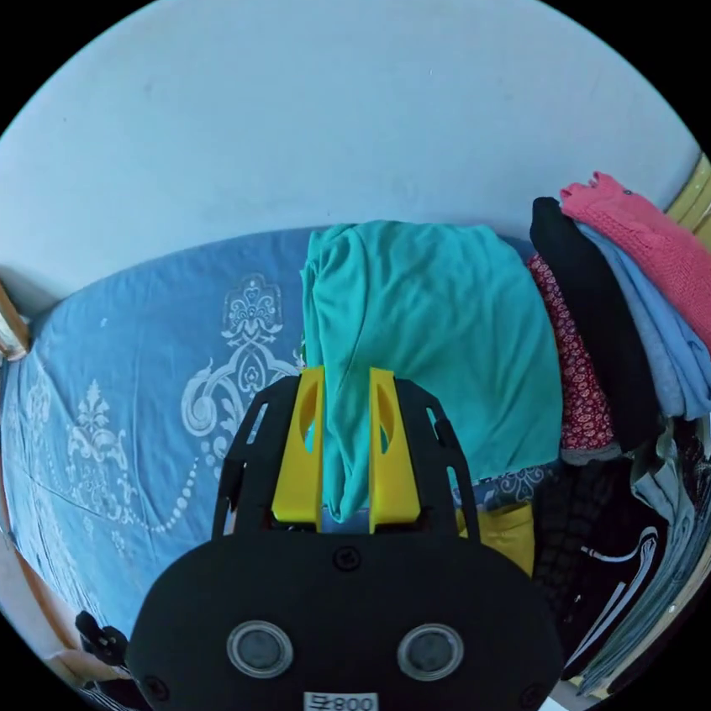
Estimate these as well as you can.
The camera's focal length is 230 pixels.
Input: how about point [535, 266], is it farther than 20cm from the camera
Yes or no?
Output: Yes.
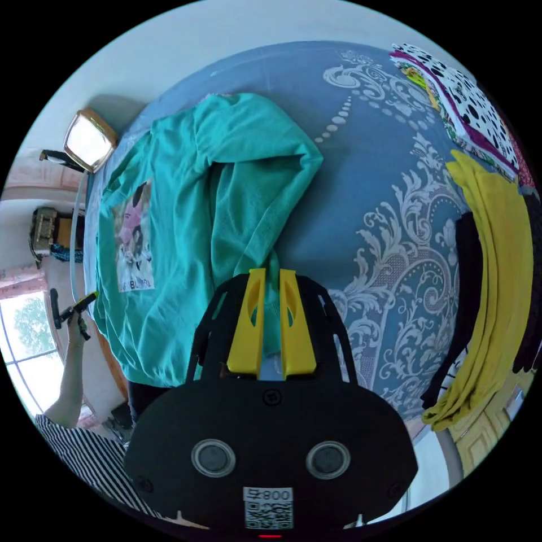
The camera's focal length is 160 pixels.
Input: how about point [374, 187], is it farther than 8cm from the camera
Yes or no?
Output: Yes.
